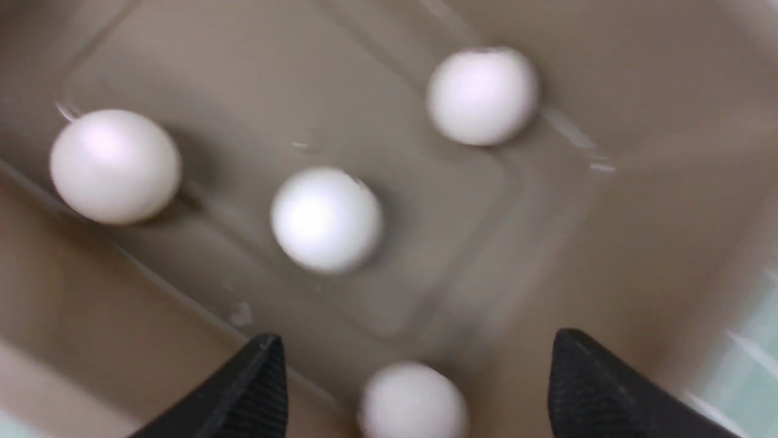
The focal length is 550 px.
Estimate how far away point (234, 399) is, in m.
0.088
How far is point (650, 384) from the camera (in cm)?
9.1
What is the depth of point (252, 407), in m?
0.095
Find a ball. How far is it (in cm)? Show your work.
Position in the image: (114, 160)
Endpoints: (115, 109), (115, 224)
Span in pixels = 224 - 109 = 115 px
True span ≈ 3.8 cm
Distance from the camera = focal length · true span / span in pixels = 550 · 3.8 / 115 = 18.2 cm
